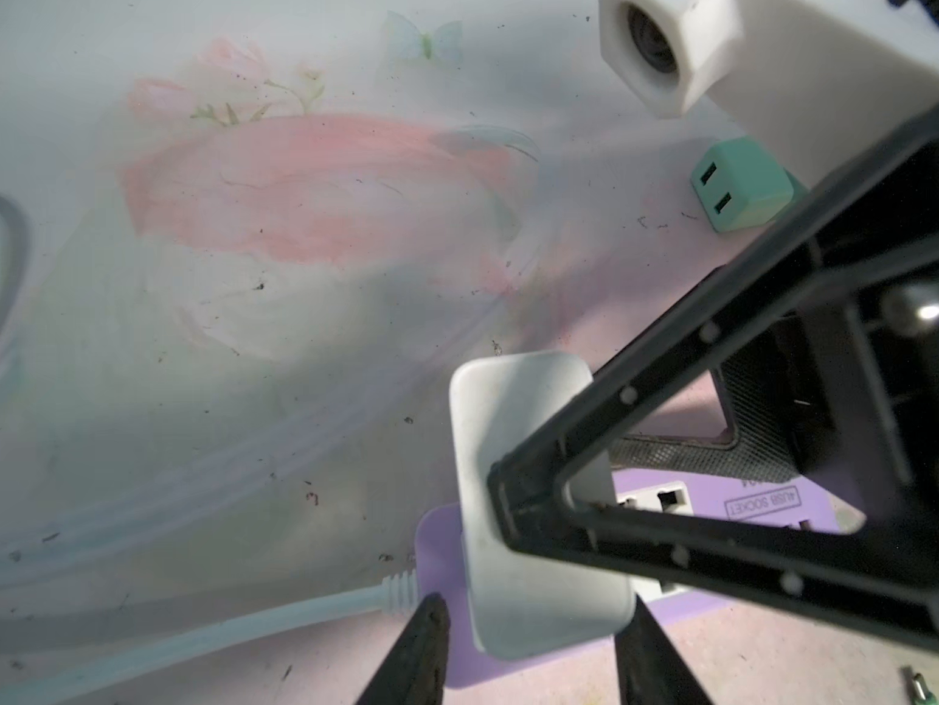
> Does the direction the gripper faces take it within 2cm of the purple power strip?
nope
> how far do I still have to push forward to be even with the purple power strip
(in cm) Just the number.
2.4
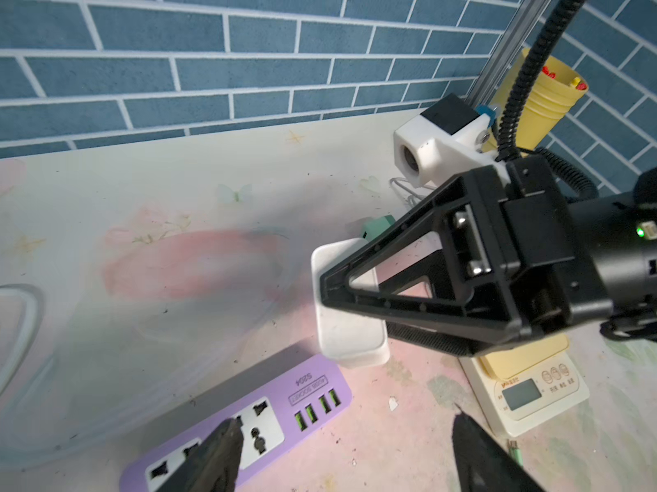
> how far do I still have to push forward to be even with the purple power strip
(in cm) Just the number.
9.3
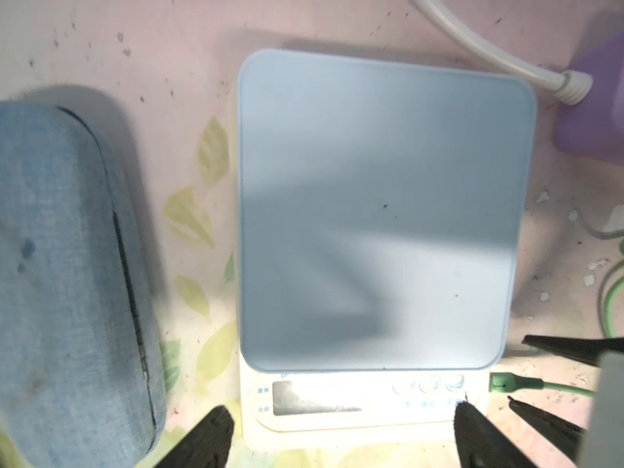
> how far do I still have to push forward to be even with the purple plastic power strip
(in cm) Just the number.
8.0
